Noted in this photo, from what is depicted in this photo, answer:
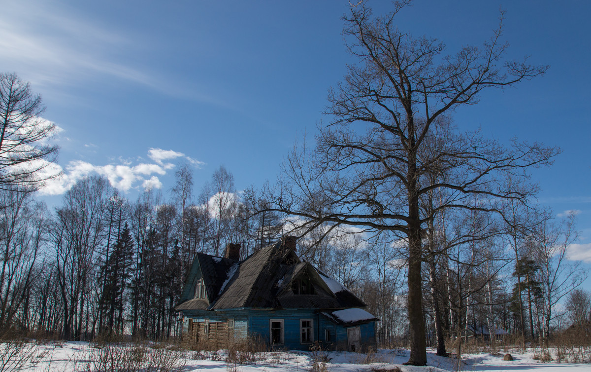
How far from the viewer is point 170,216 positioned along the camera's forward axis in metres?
31.2

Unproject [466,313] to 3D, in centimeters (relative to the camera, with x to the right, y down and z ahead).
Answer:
(990, 737, 1923)

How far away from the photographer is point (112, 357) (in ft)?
18.0

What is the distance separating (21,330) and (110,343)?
2047 millimetres

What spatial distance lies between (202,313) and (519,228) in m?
19.0

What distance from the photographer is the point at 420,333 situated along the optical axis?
10648 millimetres

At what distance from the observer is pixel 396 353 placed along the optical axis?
16.8m

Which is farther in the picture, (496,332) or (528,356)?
(496,332)

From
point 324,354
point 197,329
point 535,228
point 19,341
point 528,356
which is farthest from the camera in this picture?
point 197,329

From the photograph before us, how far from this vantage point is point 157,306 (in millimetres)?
32125

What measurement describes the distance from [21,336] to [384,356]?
13366mm

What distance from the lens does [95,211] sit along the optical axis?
29.5 meters

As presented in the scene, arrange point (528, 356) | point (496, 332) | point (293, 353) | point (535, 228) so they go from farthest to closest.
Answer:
point (496, 332) > point (528, 356) > point (293, 353) > point (535, 228)

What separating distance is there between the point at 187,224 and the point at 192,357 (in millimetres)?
21323

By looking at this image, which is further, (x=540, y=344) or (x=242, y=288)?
(x=540, y=344)

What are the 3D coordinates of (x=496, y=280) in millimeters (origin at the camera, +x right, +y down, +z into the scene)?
(11914, 5585, 19688)

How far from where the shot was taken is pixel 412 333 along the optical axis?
10.7 metres

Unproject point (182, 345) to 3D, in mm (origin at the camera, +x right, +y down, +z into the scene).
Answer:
(-3689, 5223, 10898)

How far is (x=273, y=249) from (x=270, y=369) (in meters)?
5.51

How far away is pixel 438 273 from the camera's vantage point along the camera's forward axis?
17.4 meters

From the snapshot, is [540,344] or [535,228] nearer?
[535,228]

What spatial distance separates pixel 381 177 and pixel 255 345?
8363mm

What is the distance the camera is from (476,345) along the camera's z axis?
23.1 metres
